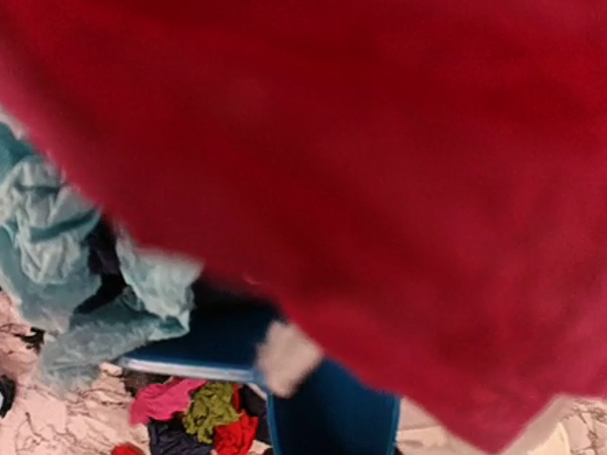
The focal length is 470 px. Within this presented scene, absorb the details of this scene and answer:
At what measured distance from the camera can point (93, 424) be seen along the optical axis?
1.181 ft

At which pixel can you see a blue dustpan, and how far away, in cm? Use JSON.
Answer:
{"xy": [331, 436], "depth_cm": 7.2}

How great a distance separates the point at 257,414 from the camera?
0.354 meters

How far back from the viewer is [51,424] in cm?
35.3

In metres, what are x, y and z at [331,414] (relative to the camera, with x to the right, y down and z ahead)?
(0.004, 0.030, 0.071)

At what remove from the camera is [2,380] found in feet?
1.145

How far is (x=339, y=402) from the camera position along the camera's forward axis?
7.1cm

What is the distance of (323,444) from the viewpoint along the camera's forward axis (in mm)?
72

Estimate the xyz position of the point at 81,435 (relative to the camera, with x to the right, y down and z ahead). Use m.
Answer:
(-0.196, 0.180, 0.355)

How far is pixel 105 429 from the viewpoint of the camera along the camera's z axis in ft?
1.183

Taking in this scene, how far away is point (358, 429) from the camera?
71 mm
